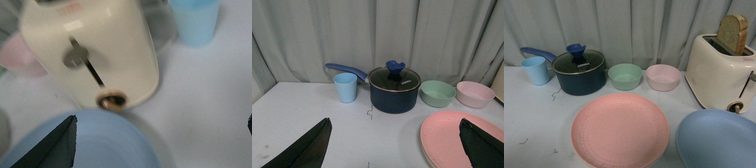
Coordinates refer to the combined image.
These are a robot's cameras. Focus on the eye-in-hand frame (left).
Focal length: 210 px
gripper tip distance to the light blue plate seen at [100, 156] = 0.19 meters
